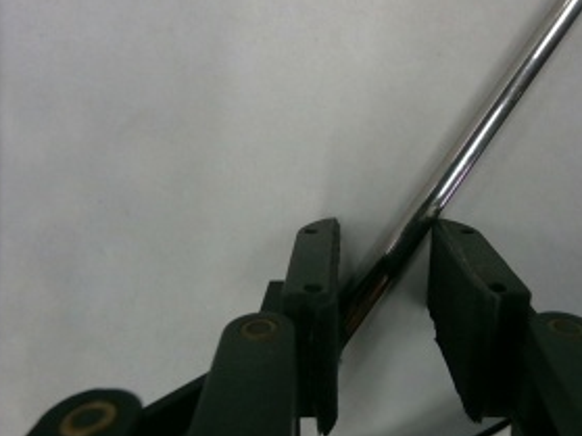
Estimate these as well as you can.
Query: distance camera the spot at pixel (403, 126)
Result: 10.0 cm
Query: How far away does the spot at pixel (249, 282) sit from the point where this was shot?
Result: 11.2 cm
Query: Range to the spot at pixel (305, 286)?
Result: 7.2 cm
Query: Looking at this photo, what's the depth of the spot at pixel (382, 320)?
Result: 10.9 cm
